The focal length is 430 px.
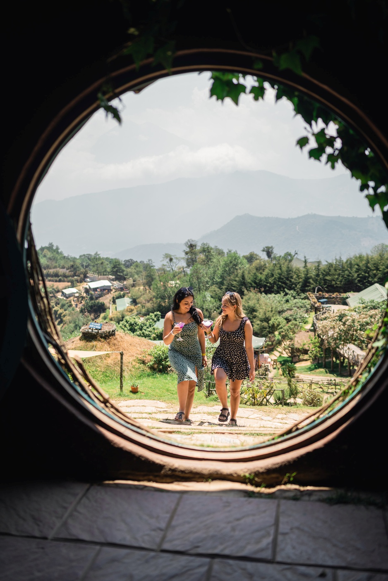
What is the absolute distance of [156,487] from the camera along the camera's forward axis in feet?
6.62

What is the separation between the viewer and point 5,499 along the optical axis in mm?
1886

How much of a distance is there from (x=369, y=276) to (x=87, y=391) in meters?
51.3

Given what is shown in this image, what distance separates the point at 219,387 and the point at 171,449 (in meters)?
1.78

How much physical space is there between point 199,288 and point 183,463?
61089 millimetres

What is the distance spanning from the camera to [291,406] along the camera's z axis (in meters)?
7.64

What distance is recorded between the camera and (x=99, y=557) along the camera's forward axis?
1.57 meters

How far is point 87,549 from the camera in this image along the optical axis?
1607mm

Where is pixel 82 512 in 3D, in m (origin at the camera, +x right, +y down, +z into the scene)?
(-0.47, 0.94, 1.82)

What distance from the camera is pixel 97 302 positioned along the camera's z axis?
68.4 meters

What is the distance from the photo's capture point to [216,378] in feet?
12.5

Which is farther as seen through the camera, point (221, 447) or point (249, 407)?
point (249, 407)

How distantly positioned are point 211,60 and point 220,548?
196cm

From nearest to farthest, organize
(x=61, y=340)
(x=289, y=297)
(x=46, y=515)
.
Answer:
1. (x=46, y=515)
2. (x=61, y=340)
3. (x=289, y=297)

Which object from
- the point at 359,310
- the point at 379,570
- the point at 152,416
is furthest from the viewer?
the point at 359,310

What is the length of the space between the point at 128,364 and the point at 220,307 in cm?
3628

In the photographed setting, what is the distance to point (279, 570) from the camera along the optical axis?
4.85 ft

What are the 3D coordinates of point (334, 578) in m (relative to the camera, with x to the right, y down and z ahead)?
(0.47, 0.96, 1.44)

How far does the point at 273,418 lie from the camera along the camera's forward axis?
17.1 feet

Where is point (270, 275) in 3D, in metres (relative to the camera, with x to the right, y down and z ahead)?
(9.17, -1.79, 51.69)

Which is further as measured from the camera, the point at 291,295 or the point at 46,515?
the point at 291,295

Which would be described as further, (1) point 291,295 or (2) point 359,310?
(1) point 291,295

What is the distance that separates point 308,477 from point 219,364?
6.23 ft
